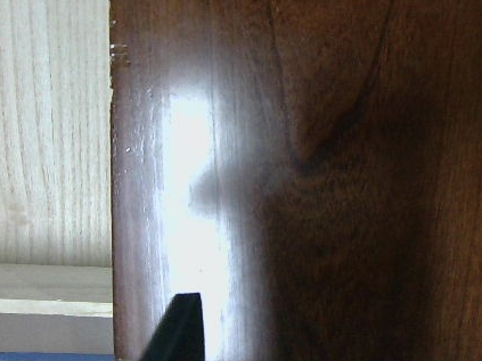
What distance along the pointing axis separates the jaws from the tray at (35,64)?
Counting only the direction the gripper points, the tray at (35,64) is ahead of the jaw tips by 32.4 cm.
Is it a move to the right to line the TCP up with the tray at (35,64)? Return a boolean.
false
